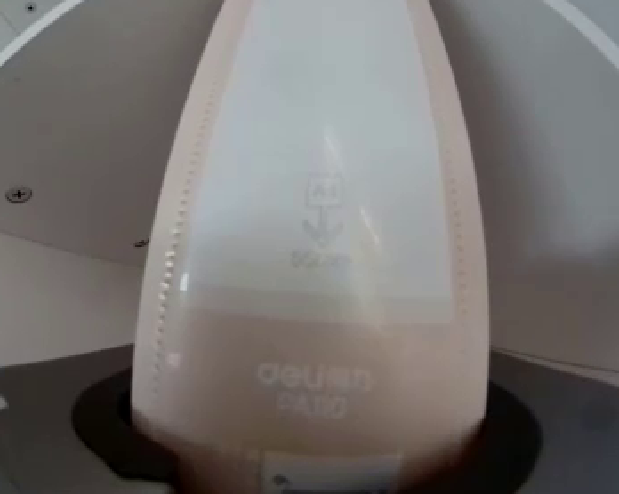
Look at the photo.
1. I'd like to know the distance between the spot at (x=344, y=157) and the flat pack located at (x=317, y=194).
Looks like 1.5 centimetres.
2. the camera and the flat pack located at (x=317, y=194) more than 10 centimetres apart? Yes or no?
No
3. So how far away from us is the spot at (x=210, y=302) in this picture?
Roughly 7.6 centimetres.
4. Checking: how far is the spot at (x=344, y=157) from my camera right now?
Roughly 8.2 centimetres from the viewpoint.
